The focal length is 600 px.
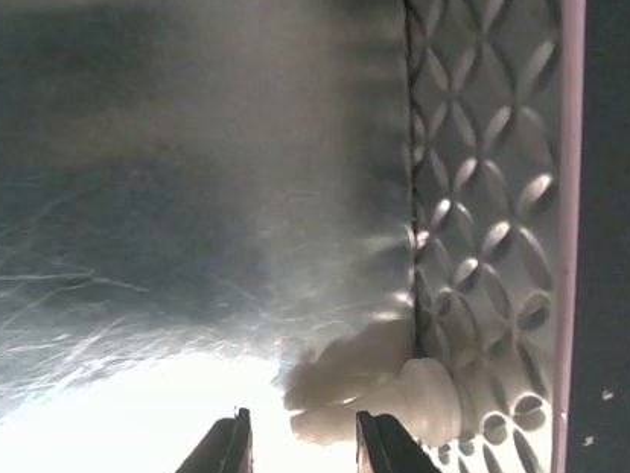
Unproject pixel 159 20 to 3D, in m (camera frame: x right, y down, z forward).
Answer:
(-0.027, -0.037, 0.100)

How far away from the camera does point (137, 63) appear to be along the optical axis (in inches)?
3.96

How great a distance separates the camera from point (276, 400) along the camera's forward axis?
4.94 inches

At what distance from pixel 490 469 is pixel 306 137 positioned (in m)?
0.069

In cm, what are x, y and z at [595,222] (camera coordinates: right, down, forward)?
(6.5, -0.3, 14.1)

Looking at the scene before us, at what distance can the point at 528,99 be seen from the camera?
8.3cm

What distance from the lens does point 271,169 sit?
0.369 feet

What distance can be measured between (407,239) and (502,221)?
0.033 m

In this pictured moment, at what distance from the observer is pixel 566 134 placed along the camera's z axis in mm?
78

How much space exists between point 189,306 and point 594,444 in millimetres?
118

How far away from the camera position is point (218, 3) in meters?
0.102

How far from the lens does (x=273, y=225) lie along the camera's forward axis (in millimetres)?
115

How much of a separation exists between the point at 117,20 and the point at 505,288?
3.03 inches

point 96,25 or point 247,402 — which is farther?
point 247,402

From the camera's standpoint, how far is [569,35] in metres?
0.072

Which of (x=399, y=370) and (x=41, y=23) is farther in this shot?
(x=399, y=370)

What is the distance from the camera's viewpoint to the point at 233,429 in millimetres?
83

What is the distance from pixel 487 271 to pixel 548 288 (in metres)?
0.014

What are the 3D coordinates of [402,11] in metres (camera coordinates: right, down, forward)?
(0.016, -0.042, 0.112)

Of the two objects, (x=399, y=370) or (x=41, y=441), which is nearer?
(x=41, y=441)
